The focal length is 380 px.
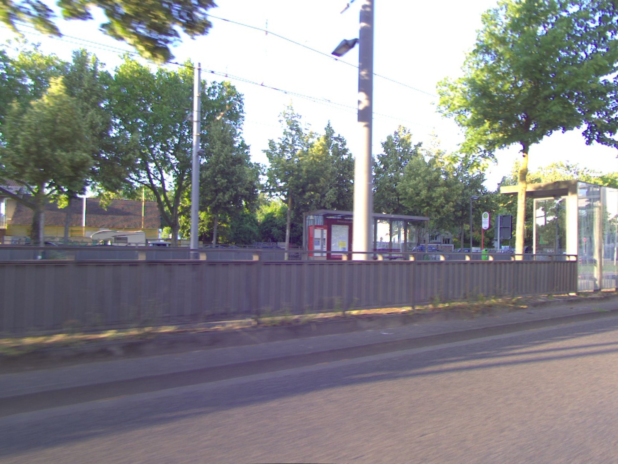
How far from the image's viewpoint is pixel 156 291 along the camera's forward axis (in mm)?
4325

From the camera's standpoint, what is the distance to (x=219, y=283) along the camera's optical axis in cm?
472

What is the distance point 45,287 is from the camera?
3743 millimetres

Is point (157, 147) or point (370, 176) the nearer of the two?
point (370, 176)

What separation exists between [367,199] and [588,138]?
570 centimetres

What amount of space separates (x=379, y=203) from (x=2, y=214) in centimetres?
4247

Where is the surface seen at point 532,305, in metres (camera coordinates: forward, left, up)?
(8.05, -4.63, -1.47)

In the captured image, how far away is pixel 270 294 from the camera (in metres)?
5.07

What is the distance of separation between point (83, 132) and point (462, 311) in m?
14.2

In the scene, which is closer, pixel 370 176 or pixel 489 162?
pixel 370 176

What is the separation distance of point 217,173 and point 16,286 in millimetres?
24637

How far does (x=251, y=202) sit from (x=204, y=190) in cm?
365

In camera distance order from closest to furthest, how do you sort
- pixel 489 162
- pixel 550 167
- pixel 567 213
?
pixel 567 213 → pixel 489 162 → pixel 550 167

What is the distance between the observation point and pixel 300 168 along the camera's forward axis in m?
19.9

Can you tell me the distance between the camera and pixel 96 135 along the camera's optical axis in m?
24.7

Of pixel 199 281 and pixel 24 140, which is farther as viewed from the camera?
pixel 24 140

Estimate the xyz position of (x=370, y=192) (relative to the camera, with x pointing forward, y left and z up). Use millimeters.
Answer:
(6839, -1095, 676)

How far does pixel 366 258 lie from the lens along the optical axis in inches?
259

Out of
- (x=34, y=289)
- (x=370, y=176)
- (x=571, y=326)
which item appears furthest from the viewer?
(x=571, y=326)

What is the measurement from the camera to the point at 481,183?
1690 inches

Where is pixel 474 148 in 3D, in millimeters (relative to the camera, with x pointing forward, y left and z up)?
(10427, -4454, 2165)

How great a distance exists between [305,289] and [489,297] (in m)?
4.23

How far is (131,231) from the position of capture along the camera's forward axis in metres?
42.0
